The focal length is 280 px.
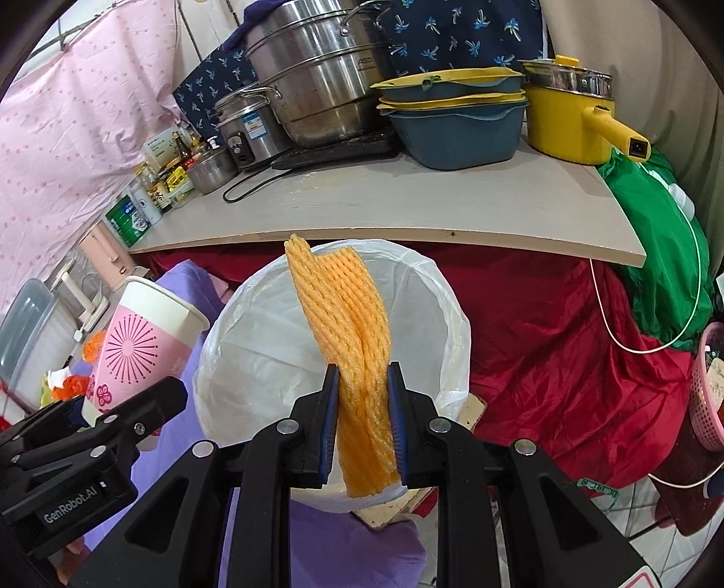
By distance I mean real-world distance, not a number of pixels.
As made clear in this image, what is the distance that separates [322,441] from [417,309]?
226mm

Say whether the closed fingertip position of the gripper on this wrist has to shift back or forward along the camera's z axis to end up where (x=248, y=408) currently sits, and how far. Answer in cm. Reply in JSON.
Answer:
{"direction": "forward", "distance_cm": 13.0}

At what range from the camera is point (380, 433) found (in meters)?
0.110

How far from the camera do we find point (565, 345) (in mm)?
449

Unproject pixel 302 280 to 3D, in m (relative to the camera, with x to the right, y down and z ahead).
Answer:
(-0.031, -0.012, 0.140)

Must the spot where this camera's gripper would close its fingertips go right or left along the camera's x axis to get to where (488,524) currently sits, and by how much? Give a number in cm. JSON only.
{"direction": "right", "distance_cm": 2.5}

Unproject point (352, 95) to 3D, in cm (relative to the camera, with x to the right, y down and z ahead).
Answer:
(-2.1, -37.3, 40.1)

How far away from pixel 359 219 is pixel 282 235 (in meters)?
0.119

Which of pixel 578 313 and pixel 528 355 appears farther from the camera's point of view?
pixel 528 355

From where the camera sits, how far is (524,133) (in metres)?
0.412

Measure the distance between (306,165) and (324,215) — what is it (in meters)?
0.246

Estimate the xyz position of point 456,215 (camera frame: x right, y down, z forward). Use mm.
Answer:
(98, -94, 278)

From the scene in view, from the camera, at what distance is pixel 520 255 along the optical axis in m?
0.353

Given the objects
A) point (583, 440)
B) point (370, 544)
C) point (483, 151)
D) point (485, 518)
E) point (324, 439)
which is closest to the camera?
point (485, 518)

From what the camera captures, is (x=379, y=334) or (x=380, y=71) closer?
(x=379, y=334)

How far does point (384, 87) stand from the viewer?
29.8cm

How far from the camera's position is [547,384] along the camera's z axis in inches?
19.45

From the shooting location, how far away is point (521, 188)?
286 millimetres

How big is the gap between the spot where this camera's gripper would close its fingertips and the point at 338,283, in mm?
53

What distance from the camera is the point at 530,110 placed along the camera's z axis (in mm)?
306

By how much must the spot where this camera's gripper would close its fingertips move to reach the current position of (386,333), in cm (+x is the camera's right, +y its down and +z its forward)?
(1.0, -2.2, 0.5)

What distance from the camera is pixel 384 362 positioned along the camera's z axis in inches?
4.89

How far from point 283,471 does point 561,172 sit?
0.450 m

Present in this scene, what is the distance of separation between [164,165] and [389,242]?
1.242m

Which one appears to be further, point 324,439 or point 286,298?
point 286,298

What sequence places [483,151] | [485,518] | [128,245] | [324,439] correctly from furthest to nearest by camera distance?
[128,245] > [483,151] > [324,439] > [485,518]

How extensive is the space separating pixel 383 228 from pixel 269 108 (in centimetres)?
60.7
